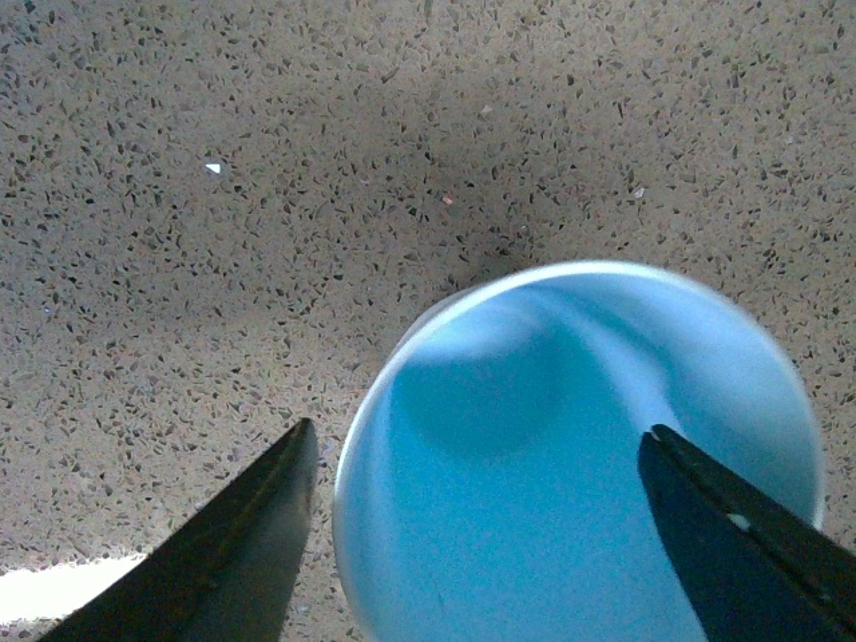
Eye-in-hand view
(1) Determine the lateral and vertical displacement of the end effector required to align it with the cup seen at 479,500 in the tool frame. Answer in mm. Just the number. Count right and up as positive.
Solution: (6, -46)
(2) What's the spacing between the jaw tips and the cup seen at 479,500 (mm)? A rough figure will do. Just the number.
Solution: 54
